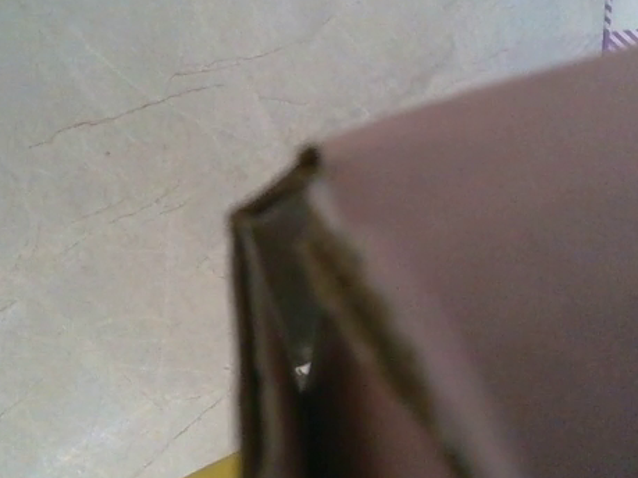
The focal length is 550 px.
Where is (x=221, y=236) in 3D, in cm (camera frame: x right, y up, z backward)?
(-3.8, 0.1, -21.4)

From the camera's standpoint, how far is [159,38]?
7.24 inches

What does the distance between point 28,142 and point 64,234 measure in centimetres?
2.9

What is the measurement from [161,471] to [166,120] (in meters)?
0.132

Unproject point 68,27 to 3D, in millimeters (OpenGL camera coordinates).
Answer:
(-74, 62, -161)

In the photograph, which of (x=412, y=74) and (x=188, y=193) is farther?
(x=412, y=74)

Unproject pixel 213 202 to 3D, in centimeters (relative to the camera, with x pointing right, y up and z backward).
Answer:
(-4.0, 1.4, -20.9)

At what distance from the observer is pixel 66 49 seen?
0.530ft

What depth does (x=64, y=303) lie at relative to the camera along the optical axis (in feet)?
0.560

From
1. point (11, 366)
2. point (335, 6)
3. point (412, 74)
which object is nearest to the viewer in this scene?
point (11, 366)

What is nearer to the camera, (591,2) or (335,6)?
(335,6)

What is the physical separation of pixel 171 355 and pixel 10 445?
5.9 cm

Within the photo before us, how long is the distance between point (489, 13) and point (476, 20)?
0.064ft

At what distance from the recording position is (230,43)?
0.206m

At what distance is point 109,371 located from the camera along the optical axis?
0.607 feet

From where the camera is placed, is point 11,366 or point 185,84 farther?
point 185,84

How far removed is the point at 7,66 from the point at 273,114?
0.333 ft

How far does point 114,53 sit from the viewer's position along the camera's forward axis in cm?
17.3

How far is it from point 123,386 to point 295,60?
0.147m

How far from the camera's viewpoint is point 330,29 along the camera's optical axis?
246 mm

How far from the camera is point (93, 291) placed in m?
0.178

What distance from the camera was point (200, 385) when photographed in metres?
0.216

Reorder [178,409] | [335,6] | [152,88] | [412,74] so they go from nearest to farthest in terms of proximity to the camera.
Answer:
[152,88]
[178,409]
[335,6]
[412,74]
